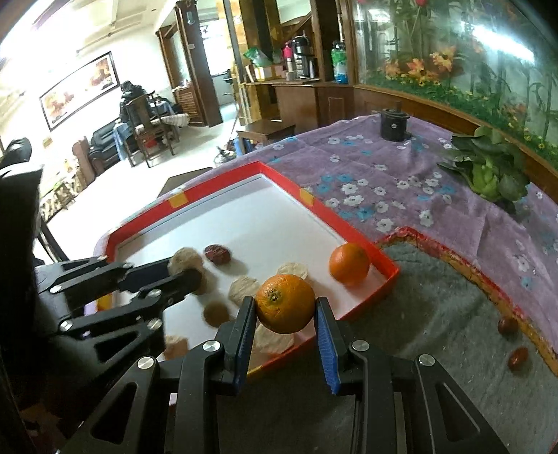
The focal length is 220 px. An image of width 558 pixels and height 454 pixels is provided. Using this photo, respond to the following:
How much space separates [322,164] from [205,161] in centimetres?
223.8

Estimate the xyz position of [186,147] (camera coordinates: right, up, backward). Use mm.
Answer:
(-1290, 1139, -2815)

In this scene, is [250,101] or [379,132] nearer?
[379,132]

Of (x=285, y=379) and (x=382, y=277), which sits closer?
(x=285, y=379)

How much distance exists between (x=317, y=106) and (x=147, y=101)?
90.40 inches

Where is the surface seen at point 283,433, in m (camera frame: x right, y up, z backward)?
(0.003, -0.136, -0.100)

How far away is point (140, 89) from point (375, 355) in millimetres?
3269

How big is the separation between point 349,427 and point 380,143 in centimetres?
46.1

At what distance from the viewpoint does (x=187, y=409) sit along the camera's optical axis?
0.042 meters

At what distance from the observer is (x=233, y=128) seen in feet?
7.345

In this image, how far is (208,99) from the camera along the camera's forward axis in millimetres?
3133

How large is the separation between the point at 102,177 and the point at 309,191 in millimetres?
4324

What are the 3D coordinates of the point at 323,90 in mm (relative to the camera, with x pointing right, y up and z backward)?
(286, 905, -1249)

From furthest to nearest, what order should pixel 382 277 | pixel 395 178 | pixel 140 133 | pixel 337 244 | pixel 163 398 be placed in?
pixel 140 133 → pixel 395 178 → pixel 337 244 → pixel 382 277 → pixel 163 398

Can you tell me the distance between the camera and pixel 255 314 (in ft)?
0.358

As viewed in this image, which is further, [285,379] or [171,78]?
[171,78]

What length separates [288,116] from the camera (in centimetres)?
159.0

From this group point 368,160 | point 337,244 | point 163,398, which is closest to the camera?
point 163,398

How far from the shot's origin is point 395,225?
0.231 m

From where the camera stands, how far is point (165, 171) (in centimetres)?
234.7

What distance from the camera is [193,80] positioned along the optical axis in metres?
2.883

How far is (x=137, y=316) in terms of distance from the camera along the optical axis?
3.86 inches

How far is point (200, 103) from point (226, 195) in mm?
3708
